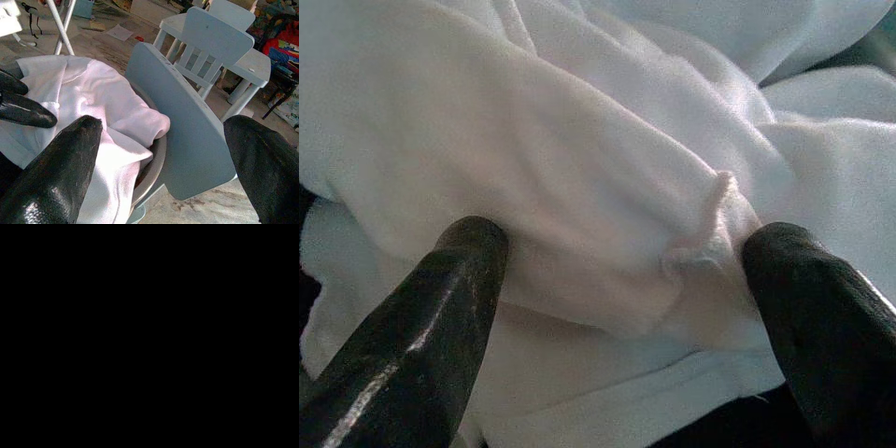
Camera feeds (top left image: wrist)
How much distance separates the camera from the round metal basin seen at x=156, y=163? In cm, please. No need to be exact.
29 cm.
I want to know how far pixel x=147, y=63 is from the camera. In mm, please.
430 mm.
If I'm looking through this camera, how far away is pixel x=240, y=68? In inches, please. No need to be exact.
40 in.
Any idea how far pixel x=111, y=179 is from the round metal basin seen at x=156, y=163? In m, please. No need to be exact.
0.09 m.
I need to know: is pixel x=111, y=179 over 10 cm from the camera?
Yep.
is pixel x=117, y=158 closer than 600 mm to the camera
Yep.
